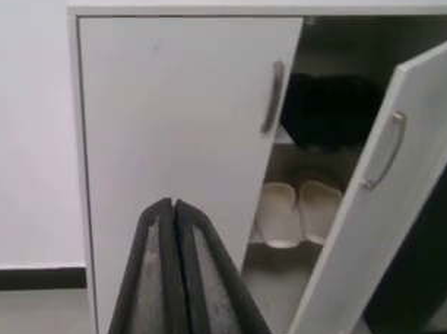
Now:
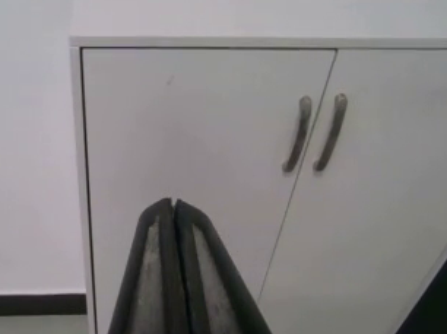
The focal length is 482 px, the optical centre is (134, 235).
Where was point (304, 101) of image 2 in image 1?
[277, 65]
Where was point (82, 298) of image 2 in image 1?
[82, 272]
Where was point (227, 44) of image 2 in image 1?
[205, 12]
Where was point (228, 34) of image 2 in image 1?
[206, 3]
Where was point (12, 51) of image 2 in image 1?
[13, 32]
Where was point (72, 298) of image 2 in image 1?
[72, 271]
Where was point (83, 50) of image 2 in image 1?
[80, 19]
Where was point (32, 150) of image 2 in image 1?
[33, 127]
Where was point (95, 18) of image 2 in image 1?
out of view
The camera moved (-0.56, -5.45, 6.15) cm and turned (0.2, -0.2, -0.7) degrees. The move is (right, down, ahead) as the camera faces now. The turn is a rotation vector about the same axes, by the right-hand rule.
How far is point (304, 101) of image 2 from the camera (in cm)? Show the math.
Match in image 1: (277, 65)
Lens distortion: small
Without the rotation = (277, 65) rotated by (-0.2, 0.2, 0.7) degrees = (281, 68)
Shift in y = 68 - 101 = -33 px
Pixels from centre = 68 - 235 = -167 px
Depth = (focal length * move down - pixels from centre * move ahead) / shift = (482 * (-5.45) - (-167) * 6.15) / (-33) = (-2626.9 - (-1027.05)) / (-33) = -1599.85 / (-33) = 48.5 cm
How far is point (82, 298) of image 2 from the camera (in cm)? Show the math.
Match in image 1: (82, 272)
Lens distortion: small
Without the rotation = (82, 272) rotated by (-0.2, 0.2, 0.7) degrees = (83, 273)
Shift in y = 273 - 298 = -25 px
Pixels from centre = 273 - 235 = 38 px
Depth = (focal length * move down - pixels from centre * move ahead) / shift = (482 * (-5.45) - 38 * 6.15) / (-25) = (-2626.9 - 233.7) / (-25) = -2860.6 / (-25) = 114.4 cm
